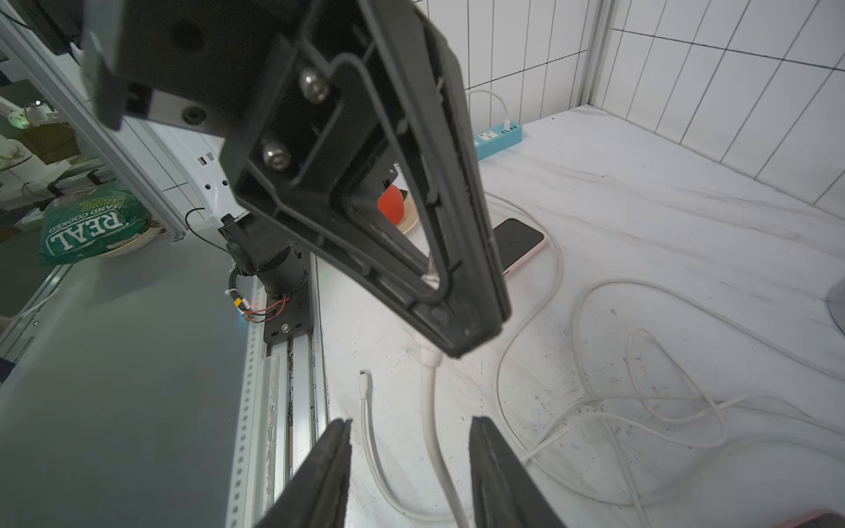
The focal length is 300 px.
**Question:** how far in front of the tool tip is the phone, along the approach
Use a full sentence.
**Answer:** The phone lies ahead of the gripper tips, along the gripper axis, by 36.3 centimeters.

**Question:** Lateral offset, tool tip to the phone? Use a full sentence.
**Answer:** The arm's lateral step to align the jaws with the phone is 16.1 centimeters right.

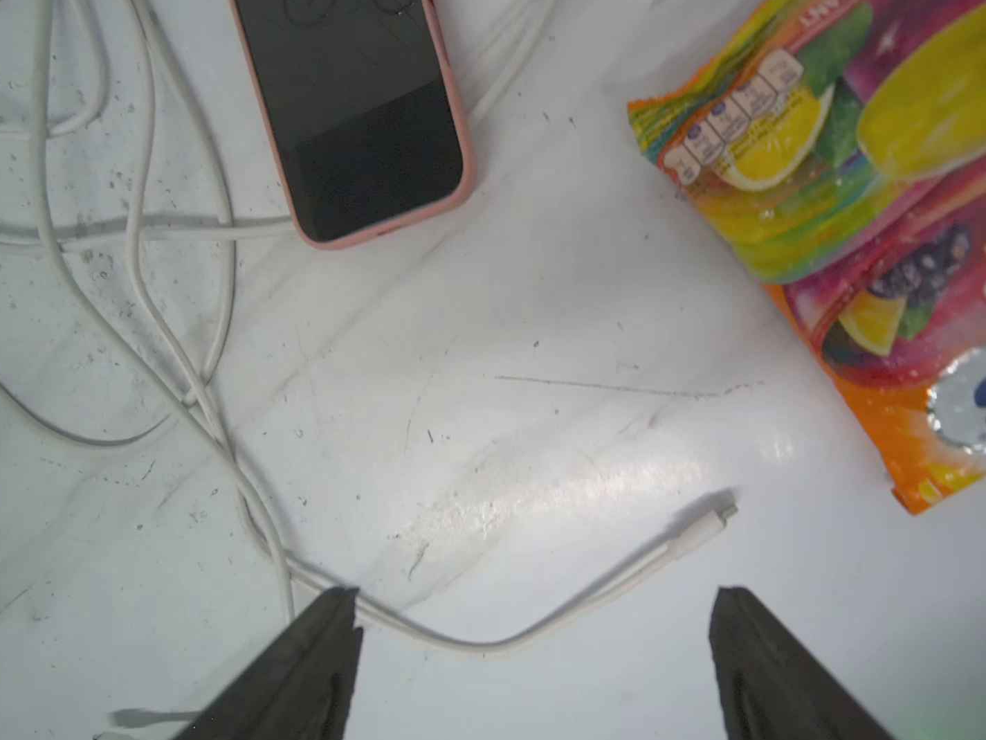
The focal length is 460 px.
**Question:** how far in front of the tool tip is the pink-cased phone at (460, 194), along the approach
Use a full sentence.
**Answer:** The pink-cased phone at (460, 194) lies ahead of the gripper tips, along the gripper axis, by 10.7 centimeters.

**Question:** Lateral offset, tool tip to the pink-cased phone at (460, 194)? Use a full sentence.
**Answer:** The arm's lateral step to align the jaws with the pink-cased phone at (460, 194) is 3.3 centimeters left.

